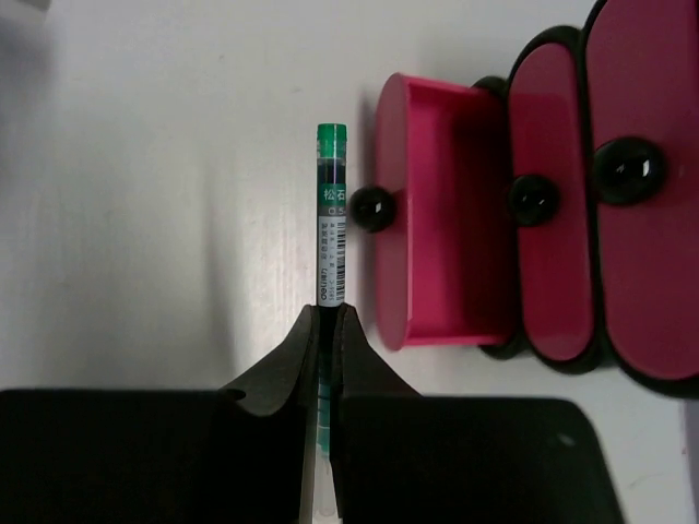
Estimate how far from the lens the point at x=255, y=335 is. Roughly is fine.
0.28 m
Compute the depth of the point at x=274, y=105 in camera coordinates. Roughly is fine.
0.29 m
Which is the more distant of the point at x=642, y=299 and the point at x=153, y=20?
the point at x=153, y=20
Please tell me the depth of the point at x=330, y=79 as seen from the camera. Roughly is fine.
0.30 m
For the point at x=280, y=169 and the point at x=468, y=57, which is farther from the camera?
the point at x=468, y=57
